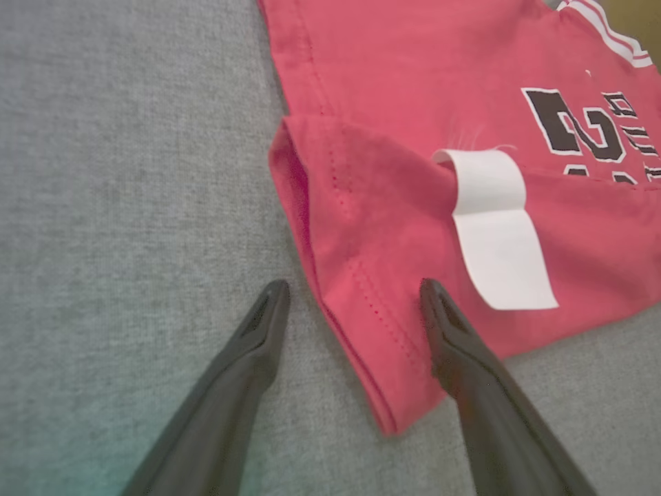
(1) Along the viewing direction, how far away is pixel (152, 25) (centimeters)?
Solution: 12.1 centimeters, roughly.
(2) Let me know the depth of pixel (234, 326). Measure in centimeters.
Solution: The camera is 9.7 centimeters from pixel (234, 326).
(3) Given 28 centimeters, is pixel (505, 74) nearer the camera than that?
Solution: Yep
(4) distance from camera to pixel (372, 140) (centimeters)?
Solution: I'd estimate 11.0 centimeters.
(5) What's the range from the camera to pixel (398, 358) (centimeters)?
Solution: It's about 10.0 centimeters away.
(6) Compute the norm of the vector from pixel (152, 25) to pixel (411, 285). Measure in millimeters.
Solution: That's roughly 126 millimeters.
